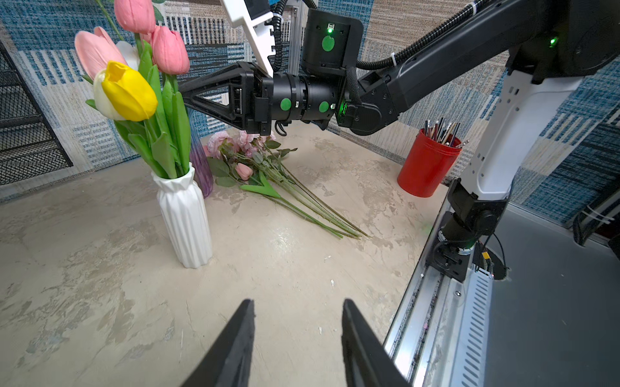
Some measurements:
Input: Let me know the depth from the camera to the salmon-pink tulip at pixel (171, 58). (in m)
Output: 0.232 m.
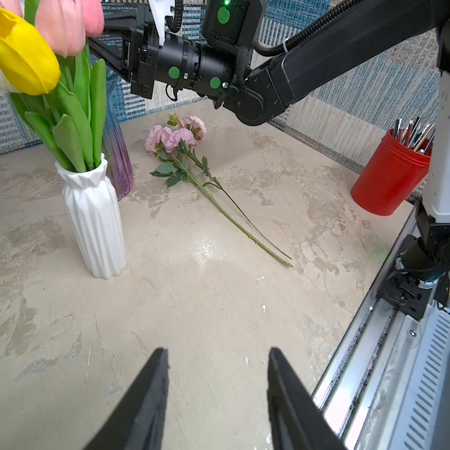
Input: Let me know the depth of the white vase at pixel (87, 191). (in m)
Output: 0.284 m.
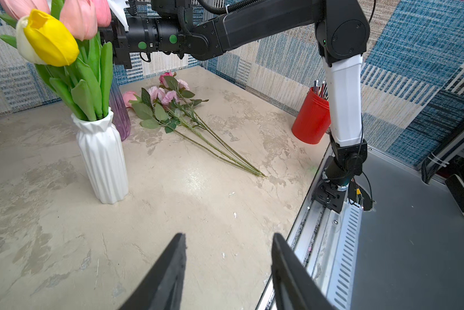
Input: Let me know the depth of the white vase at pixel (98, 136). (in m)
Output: 0.287 m.
